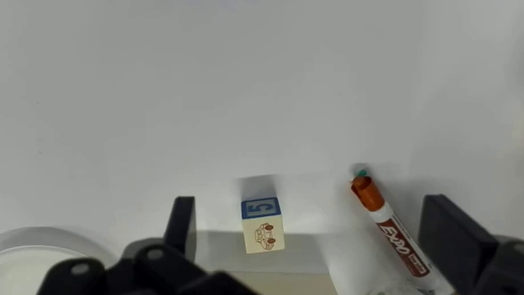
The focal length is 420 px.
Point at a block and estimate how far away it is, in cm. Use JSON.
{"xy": [263, 226], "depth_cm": 31.4}
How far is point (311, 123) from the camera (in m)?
0.316
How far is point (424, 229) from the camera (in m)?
0.157
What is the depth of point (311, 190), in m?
0.336
